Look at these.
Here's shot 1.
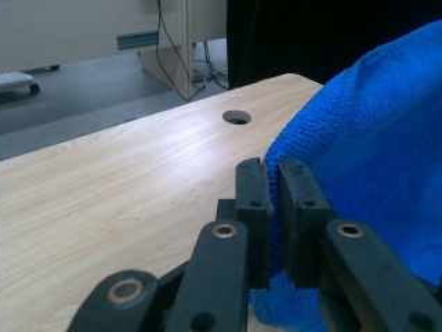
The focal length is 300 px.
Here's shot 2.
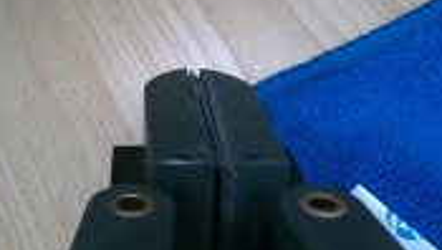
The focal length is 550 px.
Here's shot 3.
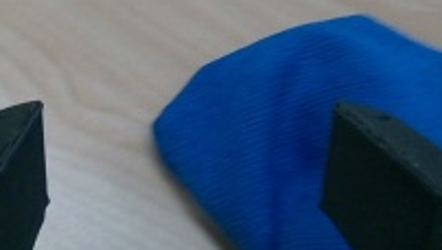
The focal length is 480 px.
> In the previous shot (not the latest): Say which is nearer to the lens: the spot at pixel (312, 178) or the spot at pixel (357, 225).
The spot at pixel (357, 225)
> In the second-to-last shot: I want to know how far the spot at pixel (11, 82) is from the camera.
125 mm
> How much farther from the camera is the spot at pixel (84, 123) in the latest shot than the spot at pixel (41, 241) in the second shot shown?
84 mm
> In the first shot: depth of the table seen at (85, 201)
343 mm
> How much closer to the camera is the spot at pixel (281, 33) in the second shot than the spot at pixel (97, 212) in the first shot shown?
198 mm
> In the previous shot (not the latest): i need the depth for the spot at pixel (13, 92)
124 mm
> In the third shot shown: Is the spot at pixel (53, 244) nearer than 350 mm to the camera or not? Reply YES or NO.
YES
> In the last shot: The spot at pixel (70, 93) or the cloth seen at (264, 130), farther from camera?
The spot at pixel (70, 93)
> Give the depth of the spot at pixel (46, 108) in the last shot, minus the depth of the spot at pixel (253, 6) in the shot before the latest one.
60 mm
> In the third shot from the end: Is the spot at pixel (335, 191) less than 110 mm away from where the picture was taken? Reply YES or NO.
NO
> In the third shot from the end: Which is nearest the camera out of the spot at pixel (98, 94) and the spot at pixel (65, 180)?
The spot at pixel (65, 180)
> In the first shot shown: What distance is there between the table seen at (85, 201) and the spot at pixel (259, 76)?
1403 mm
